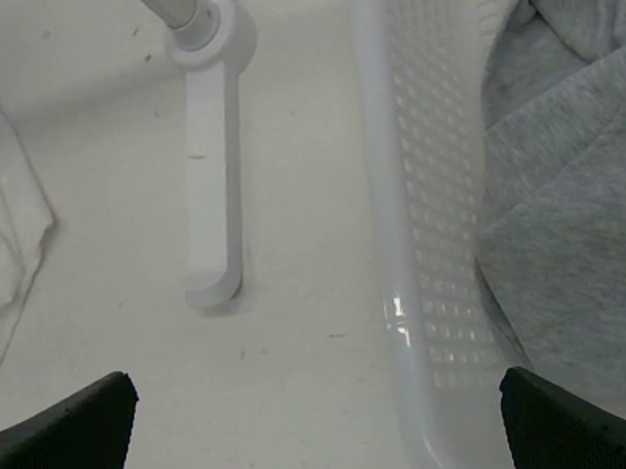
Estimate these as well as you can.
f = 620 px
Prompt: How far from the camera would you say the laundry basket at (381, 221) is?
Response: 257 millimetres.

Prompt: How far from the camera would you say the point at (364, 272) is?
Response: 365 millimetres.

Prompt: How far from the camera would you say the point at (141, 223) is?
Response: 435 millimetres.

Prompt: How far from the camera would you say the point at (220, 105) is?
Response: 409 millimetres.

